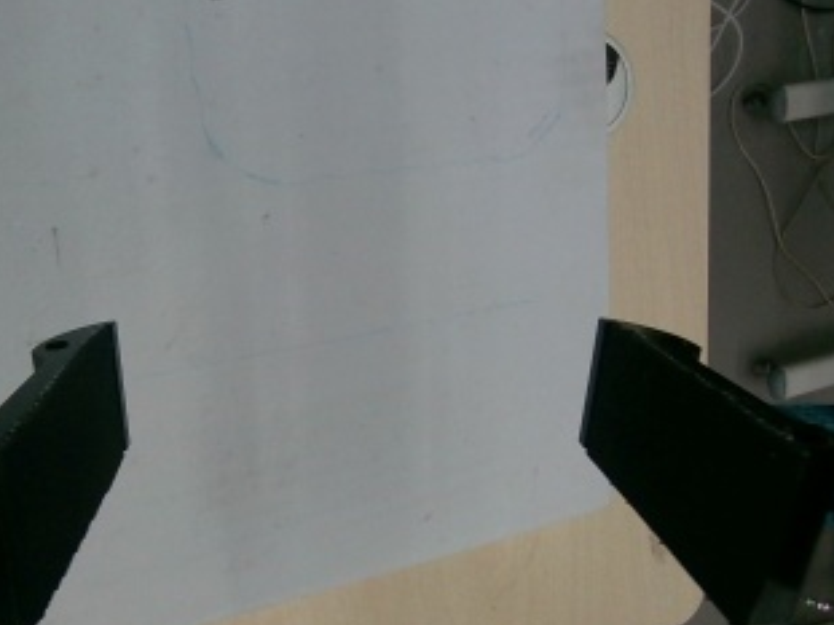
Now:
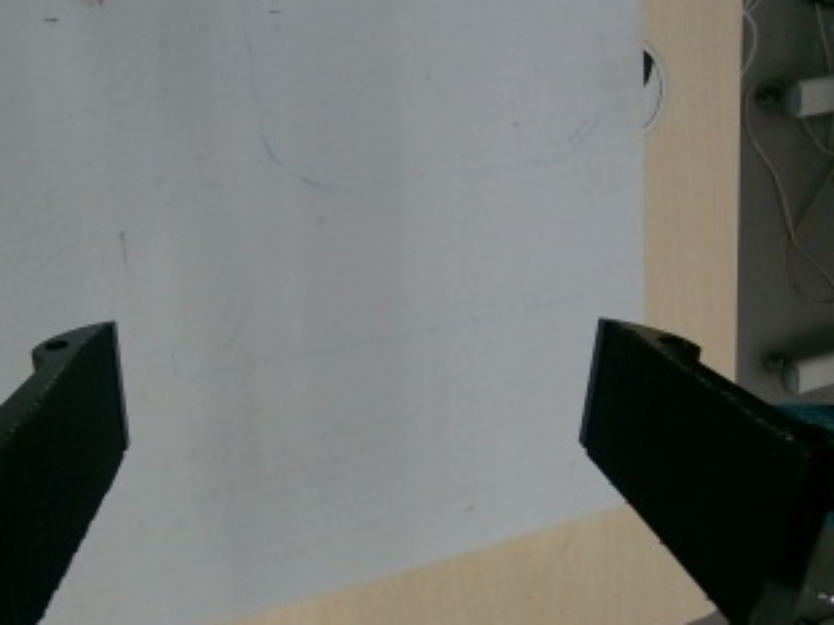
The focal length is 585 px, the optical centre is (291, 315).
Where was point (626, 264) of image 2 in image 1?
[589, 264]
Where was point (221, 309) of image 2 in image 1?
[161, 308]
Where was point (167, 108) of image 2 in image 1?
[102, 98]
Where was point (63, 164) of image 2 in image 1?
out of view
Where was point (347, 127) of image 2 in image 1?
[294, 120]
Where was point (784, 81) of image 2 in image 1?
[770, 85]
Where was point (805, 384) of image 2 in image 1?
[793, 389]
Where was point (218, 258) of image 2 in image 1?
[158, 255]
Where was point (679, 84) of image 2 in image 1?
[646, 80]
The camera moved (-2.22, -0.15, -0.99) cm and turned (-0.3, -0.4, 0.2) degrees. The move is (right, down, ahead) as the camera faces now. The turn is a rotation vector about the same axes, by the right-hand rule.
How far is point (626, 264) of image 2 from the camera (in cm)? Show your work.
In image 1: (589, 264)
Lens distortion: small
Corrected for the turn = (589, 264) rotated by (0.3, 0.4, -0.2) degrees = (594, 260)
Disparity in x = 594 - 626 = -32 px
Pixels from centre = 594 - 291 = 303 px
Depth = (focal length · move right - pixels from centre · move ahead) / disparity = (585 · (-2.22) - 303 · (-0.99)) / (-32) = (-1298.7 - (-299.97)) / (-32) = -998.73 / (-32) = 31.2 cm
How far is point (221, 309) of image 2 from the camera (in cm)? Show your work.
In image 1: (161, 308)
Lens distortion: small
Corrected for the turn = (161, 308) rotated by (0.3, 0.4, -0.2) degrees = (165, 305)
Disparity in x = 165 - 221 = -56 px
Pixels from centre = 165 - 291 = -126 px
Depth = (focal length · move right - pixels from centre · move ahead) / disparity = (585 · (-2.22) - (-126) · (-0.99)) / (-56) = (-1298.7 - 124.74) / (-56) = -1423.44 / (-56) = 25.4 cm
